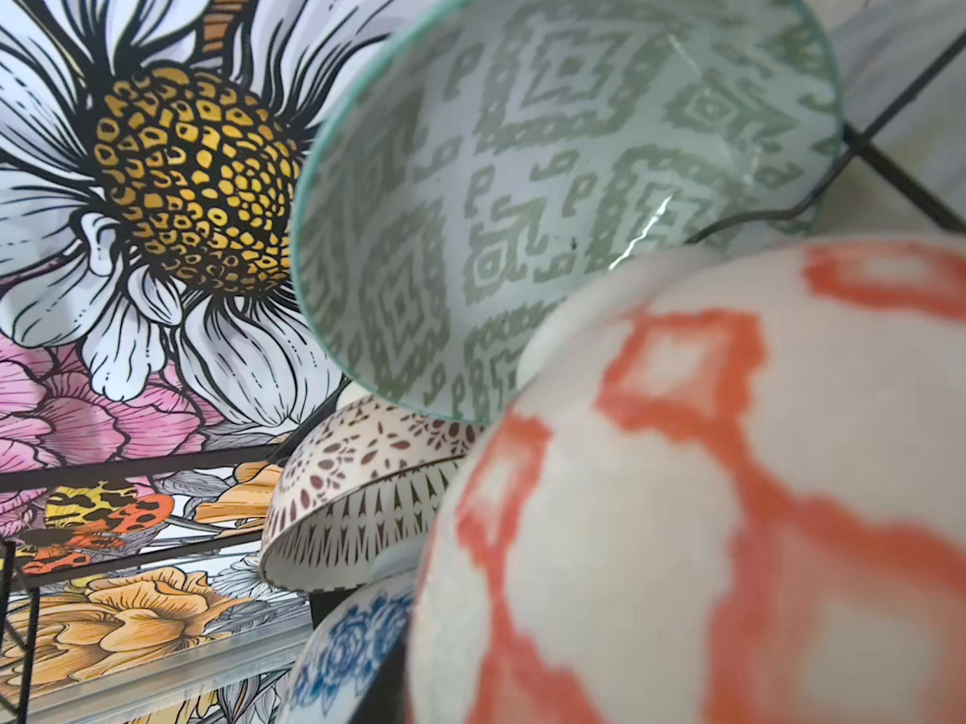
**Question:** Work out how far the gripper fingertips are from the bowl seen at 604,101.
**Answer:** approx 12.0 centimeters

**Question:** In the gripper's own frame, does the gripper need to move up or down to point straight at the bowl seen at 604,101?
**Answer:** up

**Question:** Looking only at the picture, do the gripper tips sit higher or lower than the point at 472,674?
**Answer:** higher

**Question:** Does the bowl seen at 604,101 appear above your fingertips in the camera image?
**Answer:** yes

